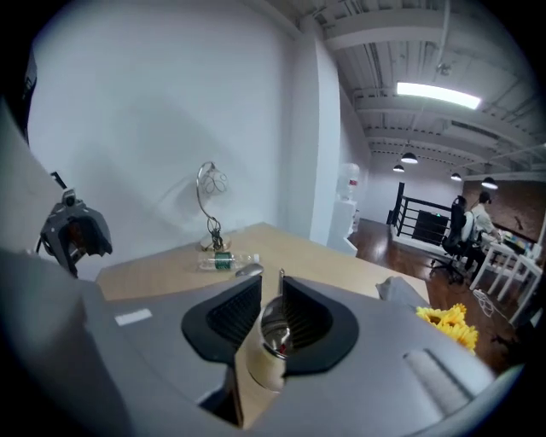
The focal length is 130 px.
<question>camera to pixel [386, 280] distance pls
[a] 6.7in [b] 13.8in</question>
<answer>b</answer>
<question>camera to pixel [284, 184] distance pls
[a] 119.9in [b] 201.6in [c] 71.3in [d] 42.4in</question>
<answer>d</answer>
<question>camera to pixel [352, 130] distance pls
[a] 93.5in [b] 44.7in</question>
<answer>a</answer>
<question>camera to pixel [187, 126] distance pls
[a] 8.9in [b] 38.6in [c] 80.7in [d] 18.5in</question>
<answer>d</answer>
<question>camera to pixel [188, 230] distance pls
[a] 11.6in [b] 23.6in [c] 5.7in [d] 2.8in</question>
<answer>b</answer>
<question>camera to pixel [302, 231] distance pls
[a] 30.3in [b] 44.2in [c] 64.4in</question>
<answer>b</answer>
